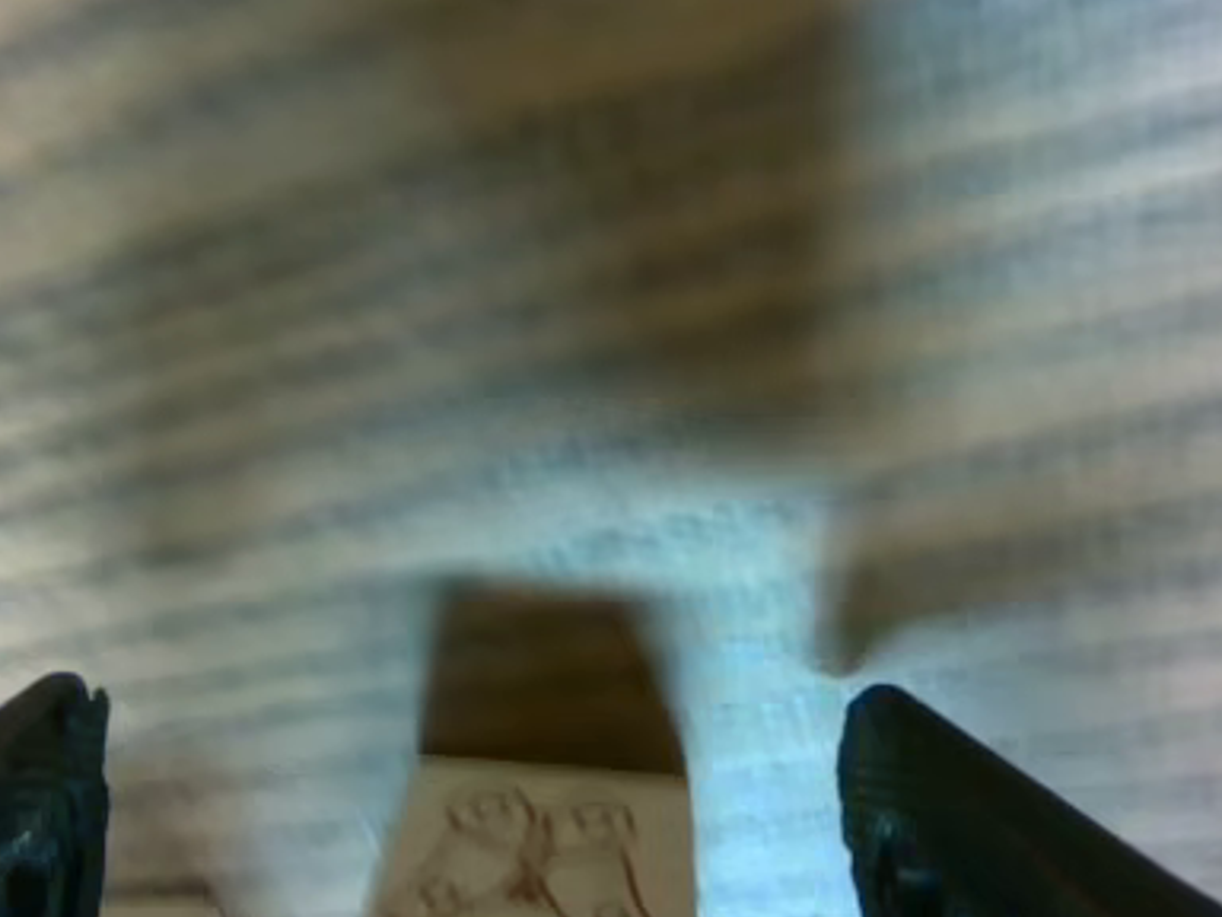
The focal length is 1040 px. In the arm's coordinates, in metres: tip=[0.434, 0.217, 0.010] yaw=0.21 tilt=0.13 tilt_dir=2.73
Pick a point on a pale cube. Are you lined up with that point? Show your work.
Pale cube: pixel (526, 864)
Spot straight below the gripper: (514, 639)
Offset right in the image: about 0.003 m
Offset up in the image: about -0.014 m
Image right, in the arm's axes = (cos(yaw), sin(yaw)) = (cos(0.21), sin(0.21)) = (0.978, 0.208)
Image up, in the arm's axes = (-sin(yaw), cos(yaw)) = (-0.208, 0.978)
Move = offset right * image right + offset up * image up = 0.003 * (0.978, 0.208) + (-0.014) * (-0.208, 0.978) = (0.006, -0.013) m
New position = tip + move = (0.434, 0.217) + (0.006, -0.013) = (0.440, 0.204) m
Length of the move = sqrt(0.006^2 + (-0.013)^2) = 0.014 m
Lined up (within 0.02 m)? 0.014 < 0.02, so yes
